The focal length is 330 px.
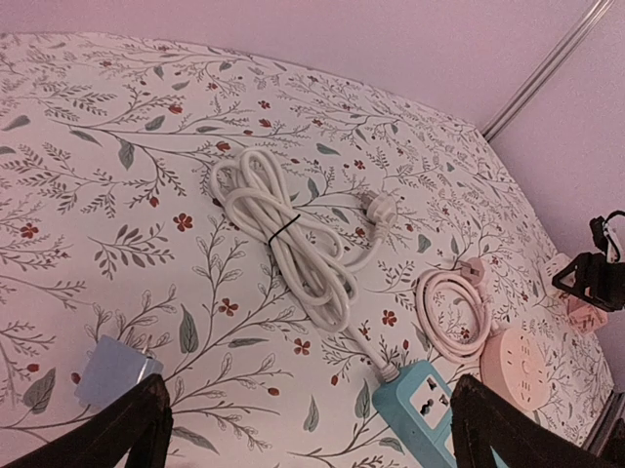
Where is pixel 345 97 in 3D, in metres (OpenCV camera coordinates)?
(0.058, -0.213, 0.507)

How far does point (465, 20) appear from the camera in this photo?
49.2cm

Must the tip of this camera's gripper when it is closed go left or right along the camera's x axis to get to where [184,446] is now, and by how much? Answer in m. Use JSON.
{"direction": "left", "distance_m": 0.077}

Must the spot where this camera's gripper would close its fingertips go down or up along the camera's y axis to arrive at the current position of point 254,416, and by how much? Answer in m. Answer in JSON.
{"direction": "down", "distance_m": 0.072}

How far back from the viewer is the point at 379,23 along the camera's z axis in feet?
1.560

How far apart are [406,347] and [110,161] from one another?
0.314 metres

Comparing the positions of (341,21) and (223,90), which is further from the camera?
(341,21)

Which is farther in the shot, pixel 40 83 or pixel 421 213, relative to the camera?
pixel 421 213

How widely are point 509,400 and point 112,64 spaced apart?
584 millimetres

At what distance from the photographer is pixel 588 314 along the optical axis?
42.4 cm

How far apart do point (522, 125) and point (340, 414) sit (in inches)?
32.09

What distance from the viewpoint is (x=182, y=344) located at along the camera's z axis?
203 mm

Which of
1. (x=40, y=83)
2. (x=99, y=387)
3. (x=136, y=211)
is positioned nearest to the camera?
(x=99, y=387)

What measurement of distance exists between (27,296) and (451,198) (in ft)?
1.691

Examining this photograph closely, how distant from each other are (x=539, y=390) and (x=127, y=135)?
0.510 m

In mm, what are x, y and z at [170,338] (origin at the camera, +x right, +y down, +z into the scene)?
(-93, 74, 201)

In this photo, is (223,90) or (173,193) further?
(223,90)

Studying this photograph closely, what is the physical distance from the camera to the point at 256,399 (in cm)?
20.2

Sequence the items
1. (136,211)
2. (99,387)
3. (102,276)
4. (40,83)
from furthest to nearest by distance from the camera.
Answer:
(40,83)
(136,211)
(102,276)
(99,387)

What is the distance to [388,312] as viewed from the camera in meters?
0.293

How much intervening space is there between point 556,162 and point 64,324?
898mm

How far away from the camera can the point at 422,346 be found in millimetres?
287

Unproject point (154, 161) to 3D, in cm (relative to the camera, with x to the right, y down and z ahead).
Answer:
(-14.1, -6.2, 27.8)

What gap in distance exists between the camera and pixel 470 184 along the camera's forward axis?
0.531 meters

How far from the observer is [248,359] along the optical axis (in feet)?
0.712

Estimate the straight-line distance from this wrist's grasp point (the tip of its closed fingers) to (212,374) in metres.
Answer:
0.133

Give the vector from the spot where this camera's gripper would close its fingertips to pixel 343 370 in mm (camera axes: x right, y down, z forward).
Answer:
(26, 57, 149)
